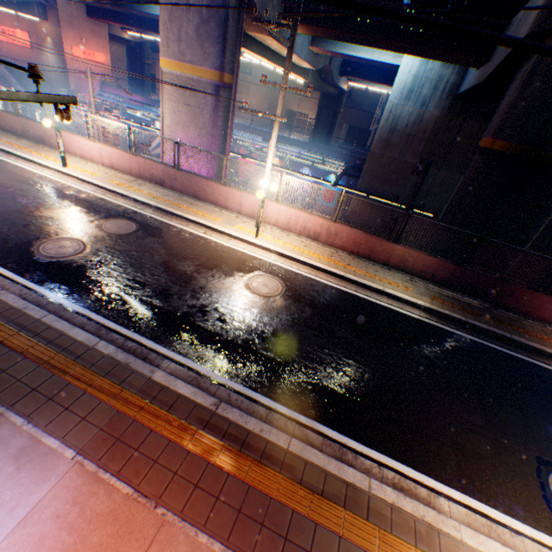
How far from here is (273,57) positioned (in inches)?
670

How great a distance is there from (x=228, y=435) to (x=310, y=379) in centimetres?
219

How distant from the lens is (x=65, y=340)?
5387 millimetres

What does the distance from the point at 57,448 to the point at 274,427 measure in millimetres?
3288

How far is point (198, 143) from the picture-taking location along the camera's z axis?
44.1 feet

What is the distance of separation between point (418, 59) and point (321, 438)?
2084 cm

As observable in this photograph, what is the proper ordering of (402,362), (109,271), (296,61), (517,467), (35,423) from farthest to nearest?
(296,61) > (109,271) > (402,362) > (517,467) > (35,423)

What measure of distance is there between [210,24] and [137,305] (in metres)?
11.5

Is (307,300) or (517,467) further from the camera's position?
(307,300)

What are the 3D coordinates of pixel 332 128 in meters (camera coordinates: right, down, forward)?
(7.86, -20.58, 38.41)

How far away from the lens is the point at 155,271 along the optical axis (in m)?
8.14

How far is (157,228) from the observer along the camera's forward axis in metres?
10.3

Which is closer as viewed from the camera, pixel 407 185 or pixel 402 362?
pixel 402 362

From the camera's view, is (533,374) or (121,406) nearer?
(121,406)

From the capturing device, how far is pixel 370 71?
26188 mm

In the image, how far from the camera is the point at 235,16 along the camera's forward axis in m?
11.1

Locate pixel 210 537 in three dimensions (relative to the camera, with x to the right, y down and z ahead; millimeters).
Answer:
(-834, 3310, 3490)

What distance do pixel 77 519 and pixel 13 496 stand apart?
866 millimetres

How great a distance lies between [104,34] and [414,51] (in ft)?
138

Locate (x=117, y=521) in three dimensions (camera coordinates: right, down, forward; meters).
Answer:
(-1.97, 3.06, 3.44)

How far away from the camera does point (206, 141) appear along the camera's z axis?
1327 cm

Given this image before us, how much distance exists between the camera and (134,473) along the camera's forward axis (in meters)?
3.88

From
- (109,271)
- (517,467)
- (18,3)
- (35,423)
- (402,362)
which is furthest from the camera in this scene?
(18,3)
